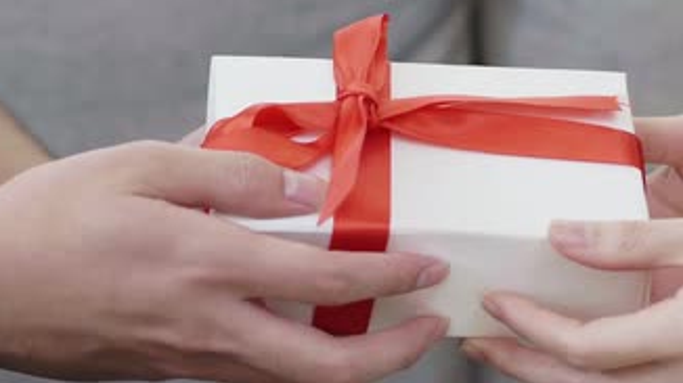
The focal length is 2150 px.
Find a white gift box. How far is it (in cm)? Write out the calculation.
Pixel: (468, 191)
Edge pixels: (212, 91), (644, 275)
Size in pixels = sqrt((644 - 212)**2 + (275 - 91)**2) = 470 px
Actual size ~ 16.7 cm
Depth = focal length * actual size / size in pixels = 2150 * 16.7 / 470 = 76.4 cm
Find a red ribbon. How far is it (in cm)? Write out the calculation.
Pixel: (409, 120)
Edge pixels: (204, 145), (635, 137)
Size in pixels = sqrt((635 - 204)**2 + (145 - 137)**2) = 431 px
Actual size ~ 15.7 cm
Depth = focal length * actual size / size in pixels = 2150 * 15.7 / 431 = 78.3 cm
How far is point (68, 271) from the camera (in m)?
0.753
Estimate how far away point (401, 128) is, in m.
0.779
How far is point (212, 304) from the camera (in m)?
0.754
